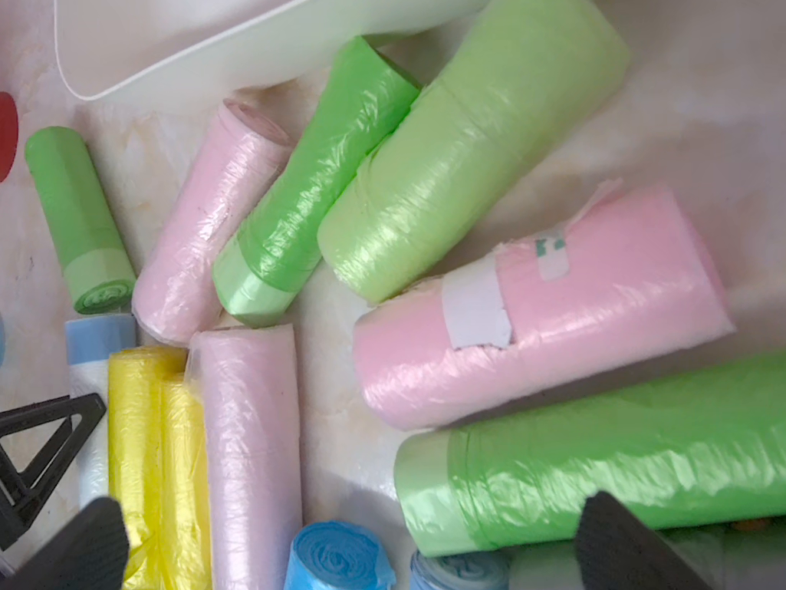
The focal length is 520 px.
<question>Compute the depth of the blue roll seen at (340, 573) in camera coordinates. Round it.</question>
<answer>9 inches</answer>
<question>In the wrist camera's image, what's the vertical gap between the blue roll seen at (340, 573) and the gripper's pointing direction? Round it.</question>
<answer>down 6 inches</answer>
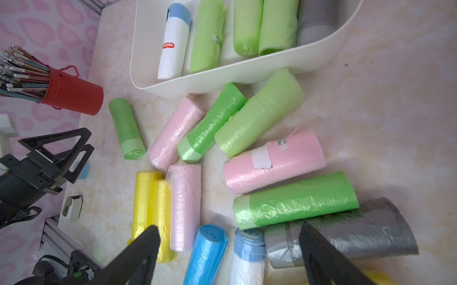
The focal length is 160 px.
<question>Compute the depth of the blue cap seen at (178, 11) in camera coordinates. Round it.</question>
<answer>12 inches</answer>
<question>In the wrist camera's image, what's the vertical gap between the blue cap seen at (178, 11) and the gripper's pointing direction? Round it.</question>
<answer>up 6 inches</answer>
